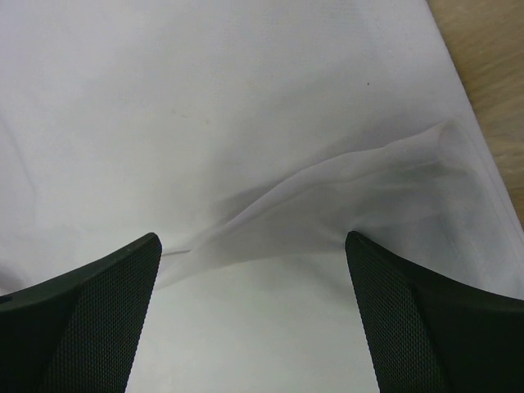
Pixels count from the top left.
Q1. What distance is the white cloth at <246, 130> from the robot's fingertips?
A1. It measures 51 millimetres.

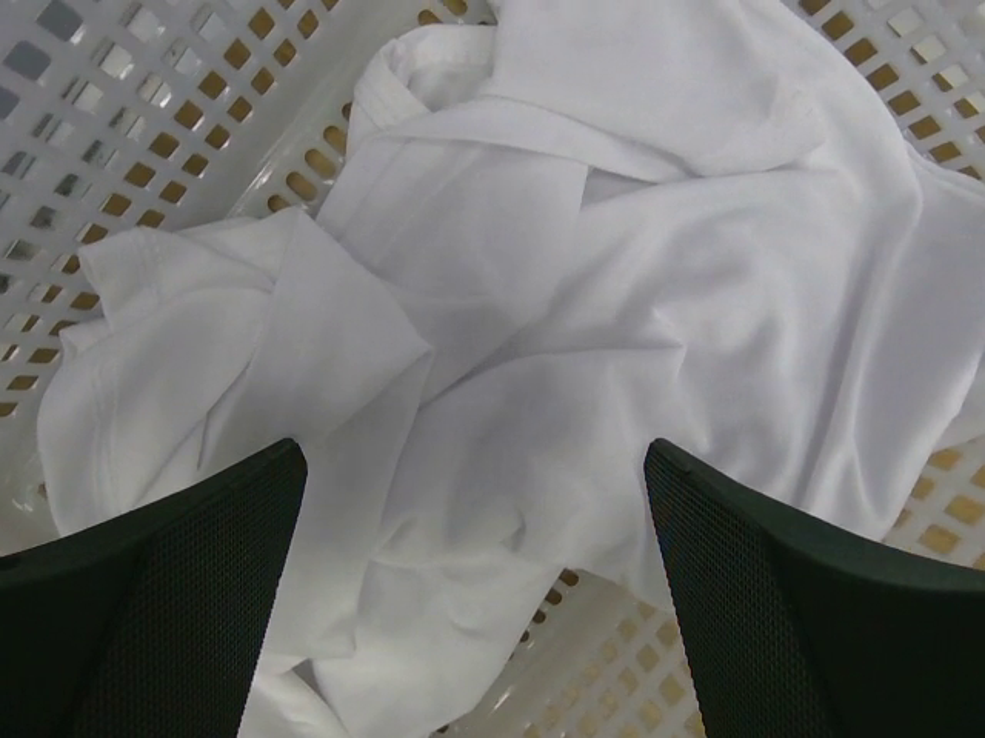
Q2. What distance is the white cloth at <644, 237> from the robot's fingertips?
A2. It measures 85 millimetres.

